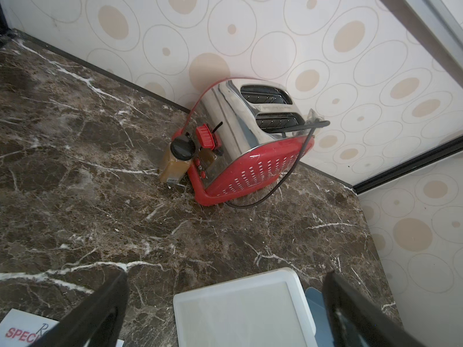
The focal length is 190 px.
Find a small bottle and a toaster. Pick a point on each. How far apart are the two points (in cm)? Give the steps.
Small bottle: at (175, 162), depth: about 34.2 cm
Toaster: at (245, 125), depth: about 32.1 cm
Gap across the image: about 13.2 cm
Depth gap = 34.2 - 32.1 = 2.1 cm
Straight-line distance = sqrt(gap across the image^2 + depth gap^2) = sqrt(13.2^2 + 2.1^2) = 13.4 cm
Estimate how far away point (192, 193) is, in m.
0.428
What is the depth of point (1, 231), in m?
0.261
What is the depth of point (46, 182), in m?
0.309
